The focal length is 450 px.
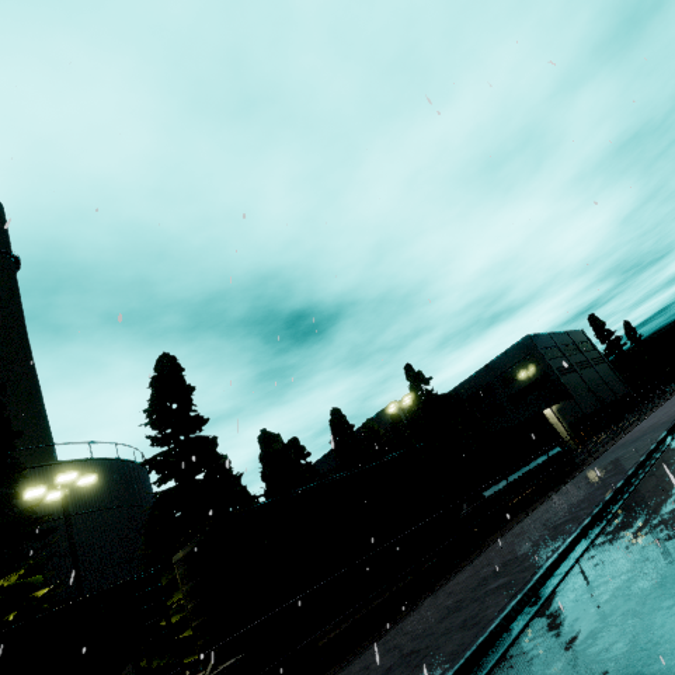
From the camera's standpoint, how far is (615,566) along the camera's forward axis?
9.32 m

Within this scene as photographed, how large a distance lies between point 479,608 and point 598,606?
141 inches

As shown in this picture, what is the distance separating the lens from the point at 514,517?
907 inches

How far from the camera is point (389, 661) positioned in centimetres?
1079

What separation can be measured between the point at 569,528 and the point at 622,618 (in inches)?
288

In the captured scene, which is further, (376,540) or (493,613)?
(376,540)

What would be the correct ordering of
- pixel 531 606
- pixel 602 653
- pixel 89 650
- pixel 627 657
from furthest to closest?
1. pixel 89 650
2. pixel 531 606
3. pixel 602 653
4. pixel 627 657

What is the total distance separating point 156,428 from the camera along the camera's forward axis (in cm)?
2741

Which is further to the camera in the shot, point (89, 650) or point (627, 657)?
point (89, 650)

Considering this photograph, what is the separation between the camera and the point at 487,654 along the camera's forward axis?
8.48 meters

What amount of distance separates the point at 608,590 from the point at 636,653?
2.76m

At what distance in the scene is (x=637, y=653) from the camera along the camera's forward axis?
5.88 meters

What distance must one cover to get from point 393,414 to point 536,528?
33454 mm

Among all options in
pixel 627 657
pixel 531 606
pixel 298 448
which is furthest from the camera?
pixel 298 448

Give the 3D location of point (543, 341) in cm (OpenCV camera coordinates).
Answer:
(3020, 47, 6386)

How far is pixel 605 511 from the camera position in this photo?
14054 mm

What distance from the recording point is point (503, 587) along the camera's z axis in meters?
11.4

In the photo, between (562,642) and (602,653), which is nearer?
(602,653)

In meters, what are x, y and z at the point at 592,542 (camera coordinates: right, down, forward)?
(6.79, 5.38, 11.91)

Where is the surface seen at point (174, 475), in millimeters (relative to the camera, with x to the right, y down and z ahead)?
(-8858, 7466, 25970)

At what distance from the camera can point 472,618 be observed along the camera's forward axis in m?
10.4

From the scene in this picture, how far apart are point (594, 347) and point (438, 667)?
265ft

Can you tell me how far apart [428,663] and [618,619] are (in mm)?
3843
